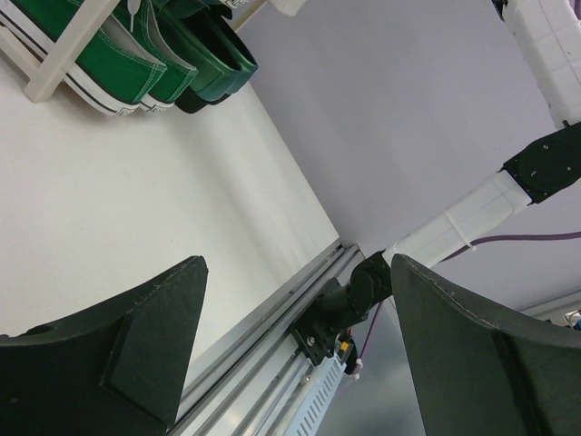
(1) Which of pixel x=328, y=352 and pixel x=309, y=249 is at the greater distance from the camera?
Solution: Pixel x=309, y=249
(2) How far is pixel x=562, y=295 to pixel x=309, y=249 in millimeters? No need to be exact.
Solution: Approximately 558mm
(3) Which is farther from the spot the photo was taken from, pixel x=514, y=45 or pixel x=194, y=298?
Solution: Pixel x=514, y=45
(4) Quick one: depth of pixel x=562, y=295 in millimeters? No need to be exact.
Solution: Approximately 746mm
(5) How far away from the viewer does pixel x=560, y=255 sit in millimeters? No need to be exact.
Solution: Approximately 723mm
(6) How far into the scene is pixel x=539, y=302, counting from the camera in millimeters? No need to be exact.
Solution: Approximately 765mm
